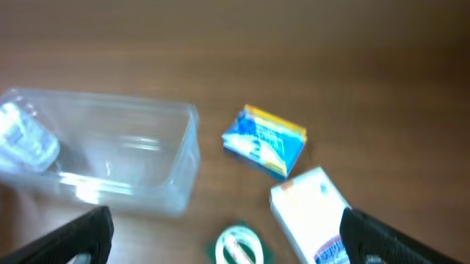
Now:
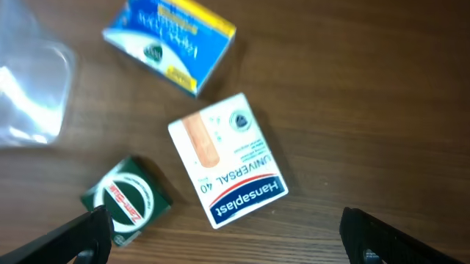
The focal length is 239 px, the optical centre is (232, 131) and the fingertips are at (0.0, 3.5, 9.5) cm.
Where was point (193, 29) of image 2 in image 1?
[279, 130]
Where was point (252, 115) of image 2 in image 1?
[330, 181]
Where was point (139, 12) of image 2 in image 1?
[243, 122]
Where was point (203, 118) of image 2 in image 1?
[295, 184]
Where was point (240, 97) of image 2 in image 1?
[319, 169]
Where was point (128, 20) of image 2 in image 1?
[237, 127]
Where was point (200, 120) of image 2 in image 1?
[293, 185]
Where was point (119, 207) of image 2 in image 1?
[235, 259]
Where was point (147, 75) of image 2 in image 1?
[246, 167]
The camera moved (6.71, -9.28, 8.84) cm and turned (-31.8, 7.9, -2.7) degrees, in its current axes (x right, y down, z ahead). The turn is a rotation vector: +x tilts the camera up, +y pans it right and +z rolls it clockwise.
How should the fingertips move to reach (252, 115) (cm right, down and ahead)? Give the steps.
Same point in image 1: (330, 181)
Lens distortion: small
Without the rotation = (330, 181) rotated by (31.8, -7.9, 2.7) degrees = (296, 49)
Parallax in y = 49 - 115 = -66 px
Pixels from centre = 49 - 131 = -82 px
Depth = (focal length * move down - pixels from centre * move ahead) / parallax = (239 * (-9.28) - (-82) * 8.84) / (-66) = (-2217.92 - (-724.88)) / (-66) = -1493.04 / (-66) = 22.6 cm
Right of the camera = (x - centre x) * depth / focal length = (252 - 232) * 22.6 / 239 = 1.9 cm
Down from the camera = (y - centre y) * depth / focal length = (115 - 131) * 22.6 / 239 = -1.5 cm
From the fingertips = (right, down, depth) - fingertips = (1.9, -1.5, 22.6) - (0.0, 3.5, 9.5) = (1.9, -5.0, 13.1) cm
Is that point where the fingertips would close? no
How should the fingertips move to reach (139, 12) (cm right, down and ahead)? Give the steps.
Same point in image 1: (243, 122)
Lens distortion: small
Without the rotation = (243, 122) rotated by (31.8, -7.9, 2.7) degrees = (212, -31)
Parallax in x = 212 - 139 = 73 px
Pixels from centre = 212 - 232 = -20 px
Depth = (focal length * move right - pixels from centre * move ahead) / parallax = (239 * 6.71 - (-20) * 8.84) / 73 = (1603.69 - (-176.8)) / 73 = 1780.49 / 73 = 24.4 cm
Right of the camera: about -9.7 cm
Down from the camera: about -12.3 cm
From the fingertips = (right, down, depth) - fingertips = (-9.7, -12.3, 24.4) - (0.0, 3.5, 9.5) = (-9.7, -15.8, 14.9) cm
Is that point where the fingertips would close? no
